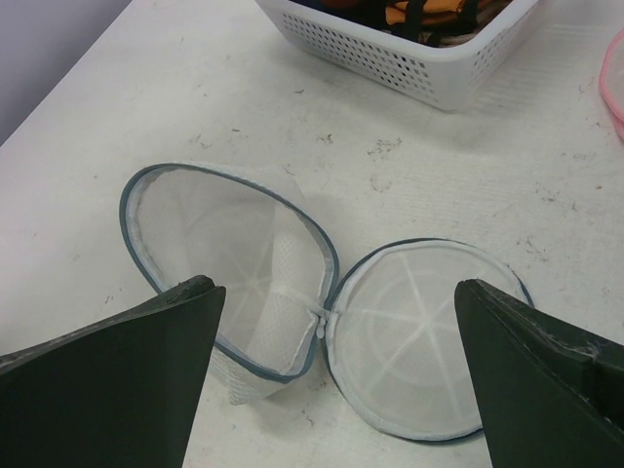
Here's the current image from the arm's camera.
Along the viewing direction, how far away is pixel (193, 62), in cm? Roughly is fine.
63 centimeters

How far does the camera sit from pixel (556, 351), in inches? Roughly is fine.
3 inches

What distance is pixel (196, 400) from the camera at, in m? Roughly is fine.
0.13 meters

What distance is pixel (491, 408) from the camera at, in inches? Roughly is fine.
4 inches

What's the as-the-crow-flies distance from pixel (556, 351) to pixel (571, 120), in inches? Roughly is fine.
15 inches

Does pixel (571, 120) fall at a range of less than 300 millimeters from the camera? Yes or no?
no

